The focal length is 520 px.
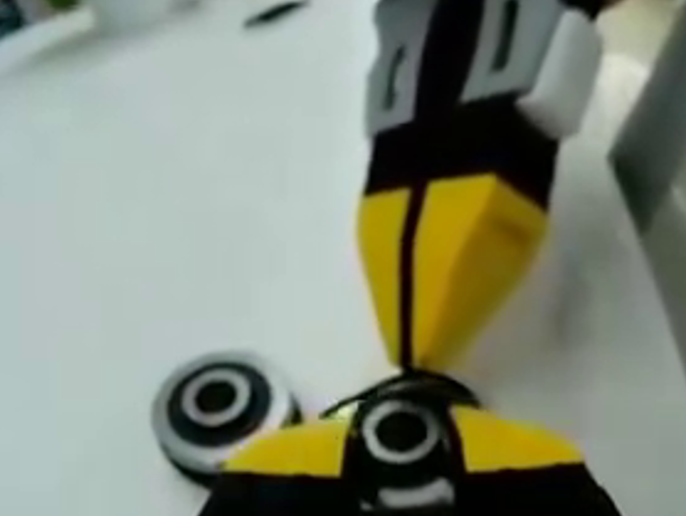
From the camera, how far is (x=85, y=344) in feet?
0.634

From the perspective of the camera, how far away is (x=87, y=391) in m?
0.174

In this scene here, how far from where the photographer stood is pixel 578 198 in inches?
9.07

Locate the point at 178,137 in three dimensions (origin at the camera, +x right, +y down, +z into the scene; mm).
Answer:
(-115, -80, 346)

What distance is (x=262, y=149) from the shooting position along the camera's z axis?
31.1 cm

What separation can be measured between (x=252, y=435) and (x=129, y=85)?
0.437 m

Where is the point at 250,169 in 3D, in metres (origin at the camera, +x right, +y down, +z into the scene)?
(-0.053, -0.049, 0.293)

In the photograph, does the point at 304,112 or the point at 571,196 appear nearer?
the point at 571,196

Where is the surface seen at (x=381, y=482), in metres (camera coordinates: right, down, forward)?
(0.008, 0.056, 0.122)

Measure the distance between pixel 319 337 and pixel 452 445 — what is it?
3.19 inches

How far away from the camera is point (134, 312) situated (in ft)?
0.677

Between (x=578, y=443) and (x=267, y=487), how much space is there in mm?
98

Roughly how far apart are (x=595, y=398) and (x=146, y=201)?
0.240 m

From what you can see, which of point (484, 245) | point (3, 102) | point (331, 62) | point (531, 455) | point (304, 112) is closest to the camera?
point (531, 455)

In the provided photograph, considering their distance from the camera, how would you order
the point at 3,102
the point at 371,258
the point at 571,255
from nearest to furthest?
1. the point at 371,258
2. the point at 571,255
3. the point at 3,102

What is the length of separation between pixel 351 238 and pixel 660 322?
0.132m

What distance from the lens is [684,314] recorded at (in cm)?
19.3

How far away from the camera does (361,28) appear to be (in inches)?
20.84

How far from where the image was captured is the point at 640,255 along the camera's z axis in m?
0.193

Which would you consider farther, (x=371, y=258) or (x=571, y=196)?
(x=571, y=196)

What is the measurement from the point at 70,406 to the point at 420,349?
0.426 ft

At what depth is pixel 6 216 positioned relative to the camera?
28.5 centimetres

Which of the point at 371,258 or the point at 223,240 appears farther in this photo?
the point at 223,240
